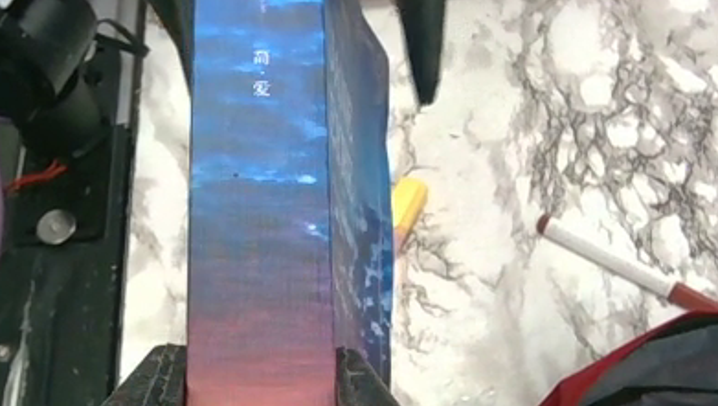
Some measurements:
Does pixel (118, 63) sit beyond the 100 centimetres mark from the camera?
No.
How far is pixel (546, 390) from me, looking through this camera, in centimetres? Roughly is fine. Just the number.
48
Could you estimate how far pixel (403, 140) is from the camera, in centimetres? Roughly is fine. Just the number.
60
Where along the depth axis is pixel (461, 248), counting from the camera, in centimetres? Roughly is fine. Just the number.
54
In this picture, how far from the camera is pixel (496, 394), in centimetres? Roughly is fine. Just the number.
48
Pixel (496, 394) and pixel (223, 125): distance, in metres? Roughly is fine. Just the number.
0.38
